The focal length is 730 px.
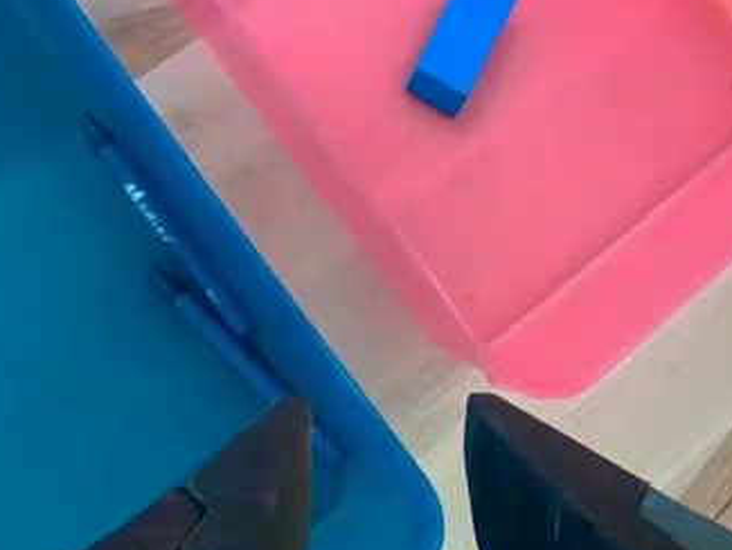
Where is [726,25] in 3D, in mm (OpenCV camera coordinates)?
(135, -94, 283)

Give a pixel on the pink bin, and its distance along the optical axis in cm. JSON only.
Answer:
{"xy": [690, 95], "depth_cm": 27.7}

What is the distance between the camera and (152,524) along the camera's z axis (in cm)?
6.4

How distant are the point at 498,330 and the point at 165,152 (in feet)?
0.423

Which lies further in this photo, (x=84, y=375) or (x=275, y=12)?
(x=275, y=12)

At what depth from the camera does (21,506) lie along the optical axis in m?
0.220

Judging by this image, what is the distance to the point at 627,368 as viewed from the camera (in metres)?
0.262

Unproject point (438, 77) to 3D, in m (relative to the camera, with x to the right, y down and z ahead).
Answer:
(0.024, -0.066, 0.248)

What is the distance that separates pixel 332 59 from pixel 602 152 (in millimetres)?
102

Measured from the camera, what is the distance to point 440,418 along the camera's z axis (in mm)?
248

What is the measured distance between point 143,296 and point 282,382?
0.053 meters

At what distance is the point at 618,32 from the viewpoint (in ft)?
0.901

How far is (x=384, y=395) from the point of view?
0.805ft

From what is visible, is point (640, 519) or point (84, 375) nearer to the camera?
point (640, 519)

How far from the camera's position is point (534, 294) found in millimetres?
258

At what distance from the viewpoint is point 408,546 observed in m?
0.190

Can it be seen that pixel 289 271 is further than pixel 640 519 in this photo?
Yes

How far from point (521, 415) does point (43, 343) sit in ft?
0.582

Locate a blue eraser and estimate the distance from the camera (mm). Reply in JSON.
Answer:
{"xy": [462, 41], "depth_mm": 252}
